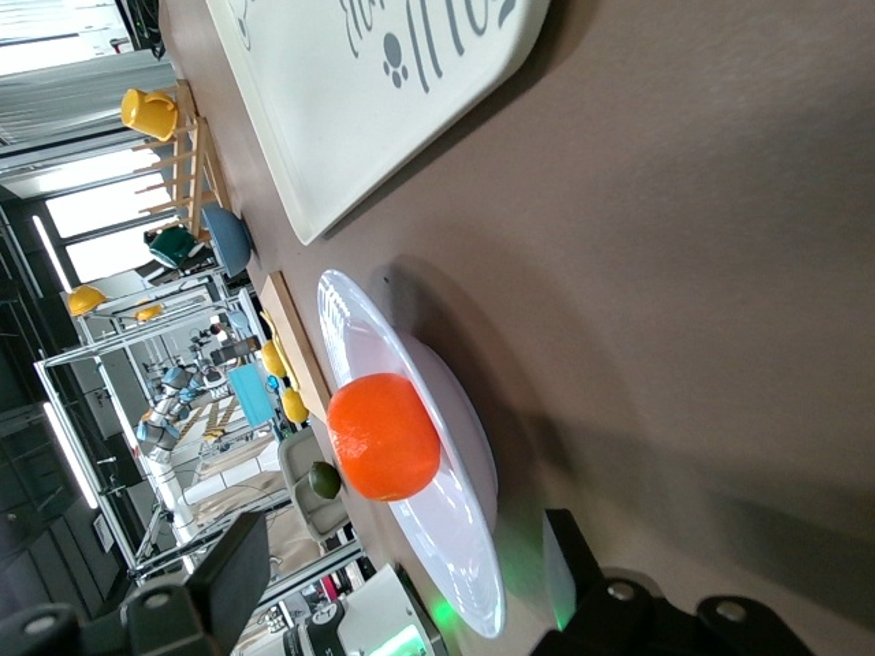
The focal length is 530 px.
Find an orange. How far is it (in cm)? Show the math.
Position in the image: (380, 429)
Edges: (356, 381), (409, 495)
Apparent span = √((409 − 356)² + (495 − 381)²) = 126 px
Actual span ≈ 7.0 cm
Distance from the camera = focal length × actual span ÷ apparent span = 530 × 7.0 ÷ 126 = 29.4 cm
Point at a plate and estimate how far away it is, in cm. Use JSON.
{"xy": [447, 520], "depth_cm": 33.7}
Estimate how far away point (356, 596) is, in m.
0.753
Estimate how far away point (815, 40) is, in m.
0.084
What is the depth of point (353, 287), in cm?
26.0
